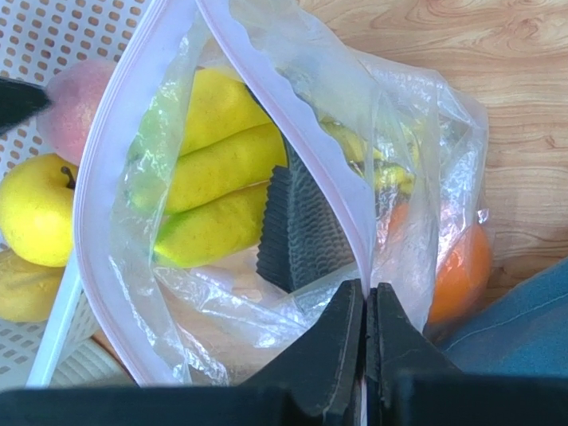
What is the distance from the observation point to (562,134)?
0.312m

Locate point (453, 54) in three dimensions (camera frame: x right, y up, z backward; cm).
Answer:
(11.4, 10.7, -33.5)

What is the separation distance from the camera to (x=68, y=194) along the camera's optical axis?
362 millimetres

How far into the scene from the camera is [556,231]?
31.5cm

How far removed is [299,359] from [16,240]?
0.332 m

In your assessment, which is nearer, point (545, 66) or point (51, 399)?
point (51, 399)

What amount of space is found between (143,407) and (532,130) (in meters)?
0.338

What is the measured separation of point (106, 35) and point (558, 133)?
1.117 ft

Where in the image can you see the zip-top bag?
[412, 140]

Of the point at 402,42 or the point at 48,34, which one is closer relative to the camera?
the point at 402,42

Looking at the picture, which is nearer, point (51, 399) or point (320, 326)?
point (51, 399)

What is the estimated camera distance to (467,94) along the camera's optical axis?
32.8cm

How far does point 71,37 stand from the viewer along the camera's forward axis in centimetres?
43.3

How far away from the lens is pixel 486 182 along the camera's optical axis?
12.99 inches

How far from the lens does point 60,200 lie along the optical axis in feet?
1.172

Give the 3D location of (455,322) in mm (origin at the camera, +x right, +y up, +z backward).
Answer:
(104, -67, -299)

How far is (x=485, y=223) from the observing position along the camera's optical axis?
33.1 centimetres

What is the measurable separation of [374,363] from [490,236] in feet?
0.895
